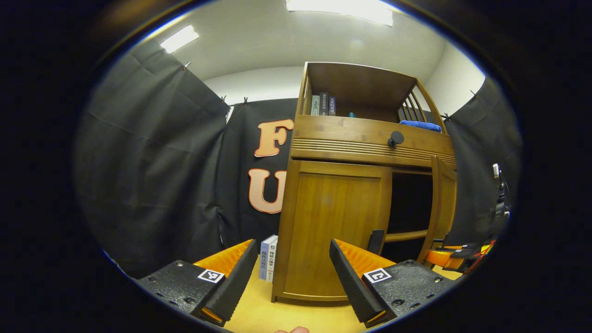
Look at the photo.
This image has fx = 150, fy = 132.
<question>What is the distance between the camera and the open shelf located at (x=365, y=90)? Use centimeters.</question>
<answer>64.5</answer>
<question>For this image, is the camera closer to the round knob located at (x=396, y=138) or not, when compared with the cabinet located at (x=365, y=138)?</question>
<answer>Yes.</answer>
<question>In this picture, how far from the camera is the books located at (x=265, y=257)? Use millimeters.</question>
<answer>524</answer>
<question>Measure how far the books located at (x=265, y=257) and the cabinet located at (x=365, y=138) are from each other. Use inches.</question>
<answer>25.1</answer>
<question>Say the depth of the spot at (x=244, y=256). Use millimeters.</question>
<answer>101</answer>
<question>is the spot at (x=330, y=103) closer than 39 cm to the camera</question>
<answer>No.</answer>
